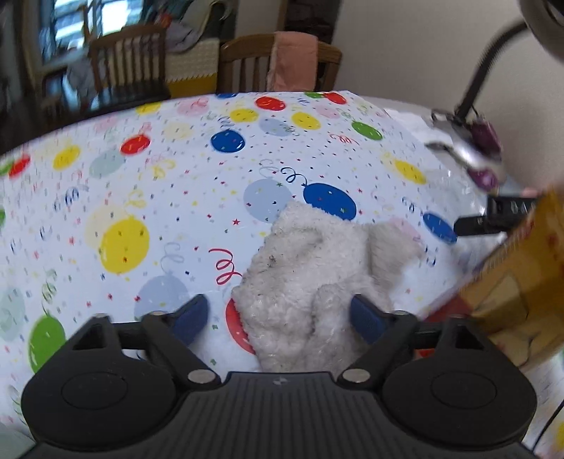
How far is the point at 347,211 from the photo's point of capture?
0.759 feet

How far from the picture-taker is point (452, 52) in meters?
0.434

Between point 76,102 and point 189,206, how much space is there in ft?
9.595

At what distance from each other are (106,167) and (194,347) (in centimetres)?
20.5

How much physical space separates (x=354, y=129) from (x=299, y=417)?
363 millimetres

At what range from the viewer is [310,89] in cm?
80.1

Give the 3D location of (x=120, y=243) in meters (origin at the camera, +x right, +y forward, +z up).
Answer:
(-0.121, 0.176, -0.006)

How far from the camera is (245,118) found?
1.020 feet

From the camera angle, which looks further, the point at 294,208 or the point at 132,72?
the point at 132,72

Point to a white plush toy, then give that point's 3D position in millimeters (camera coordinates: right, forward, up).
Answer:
(310,279), at (20, 169, -28)

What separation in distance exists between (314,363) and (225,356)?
5.2cm

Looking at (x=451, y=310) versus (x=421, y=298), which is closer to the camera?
(x=451, y=310)

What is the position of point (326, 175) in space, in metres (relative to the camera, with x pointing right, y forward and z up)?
(0.047, 0.260, 0.061)

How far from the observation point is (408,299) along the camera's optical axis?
0.182 metres

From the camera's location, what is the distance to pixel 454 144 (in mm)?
360

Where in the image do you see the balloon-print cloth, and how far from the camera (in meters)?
(141, 198), 0.207 meters

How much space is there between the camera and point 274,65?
729 millimetres

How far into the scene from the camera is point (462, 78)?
44.7cm

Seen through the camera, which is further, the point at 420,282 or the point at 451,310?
the point at 420,282
